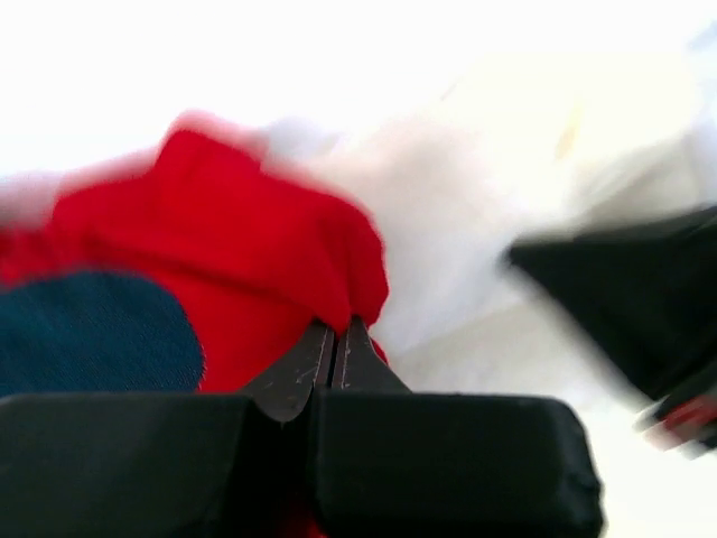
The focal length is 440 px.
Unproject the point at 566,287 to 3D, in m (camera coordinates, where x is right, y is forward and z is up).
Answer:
(0.085, 0.179, -0.006)

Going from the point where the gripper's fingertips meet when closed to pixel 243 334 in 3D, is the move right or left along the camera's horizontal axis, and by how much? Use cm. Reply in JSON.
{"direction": "left", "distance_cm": 4.3}

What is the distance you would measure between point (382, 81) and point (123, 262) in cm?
17.4

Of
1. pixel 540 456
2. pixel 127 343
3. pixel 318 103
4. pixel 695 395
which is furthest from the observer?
pixel 318 103

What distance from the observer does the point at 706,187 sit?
0.295 metres

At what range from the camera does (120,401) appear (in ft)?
0.112

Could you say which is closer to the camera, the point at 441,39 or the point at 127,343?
the point at 127,343

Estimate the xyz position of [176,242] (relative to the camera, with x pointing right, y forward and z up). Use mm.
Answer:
(-81, 195, 14)

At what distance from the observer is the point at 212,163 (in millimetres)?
199

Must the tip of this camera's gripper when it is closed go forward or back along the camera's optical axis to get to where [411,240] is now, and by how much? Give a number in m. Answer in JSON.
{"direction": "forward", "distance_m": 0.110}

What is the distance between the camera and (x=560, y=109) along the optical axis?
27.5cm

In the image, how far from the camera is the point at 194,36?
0.240 meters

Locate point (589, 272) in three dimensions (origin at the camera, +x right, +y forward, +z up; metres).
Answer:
(0.090, 0.170, 0.000)

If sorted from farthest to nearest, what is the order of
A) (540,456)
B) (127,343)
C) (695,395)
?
1. (127,343)
2. (695,395)
3. (540,456)

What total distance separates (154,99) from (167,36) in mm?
35

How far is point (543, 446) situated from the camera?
32 mm

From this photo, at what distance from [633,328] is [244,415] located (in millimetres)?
167

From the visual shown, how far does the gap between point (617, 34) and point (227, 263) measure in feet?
0.939

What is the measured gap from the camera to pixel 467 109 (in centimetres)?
26.6

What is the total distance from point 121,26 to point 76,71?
3.4cm

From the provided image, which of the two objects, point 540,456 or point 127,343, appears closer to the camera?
point 540,456

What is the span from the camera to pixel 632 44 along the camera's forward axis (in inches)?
11.17

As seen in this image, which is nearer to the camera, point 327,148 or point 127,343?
point 127,343

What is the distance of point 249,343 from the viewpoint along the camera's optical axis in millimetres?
188

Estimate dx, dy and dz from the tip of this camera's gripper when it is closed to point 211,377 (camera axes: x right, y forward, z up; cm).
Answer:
(-6.1, 4.9, -3.0)

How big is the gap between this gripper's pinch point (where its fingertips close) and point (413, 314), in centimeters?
11.7

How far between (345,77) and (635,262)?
0.601 ft
